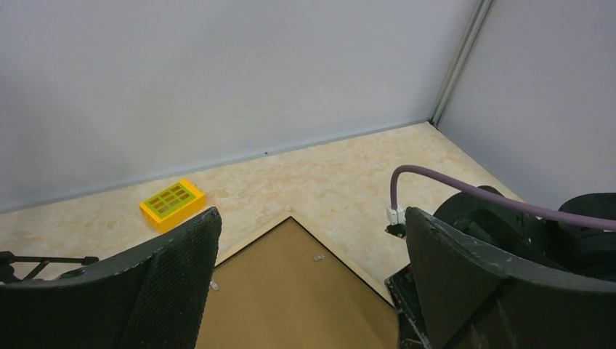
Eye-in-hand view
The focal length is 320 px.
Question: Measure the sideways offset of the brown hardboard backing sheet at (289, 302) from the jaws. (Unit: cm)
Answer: Approximately 3.7cm left.

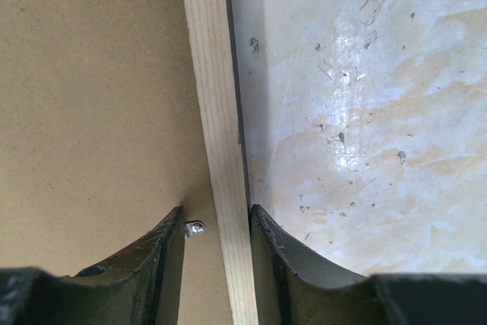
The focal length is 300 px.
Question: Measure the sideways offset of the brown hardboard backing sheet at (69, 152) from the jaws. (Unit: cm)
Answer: Approximately 7.2cm left.

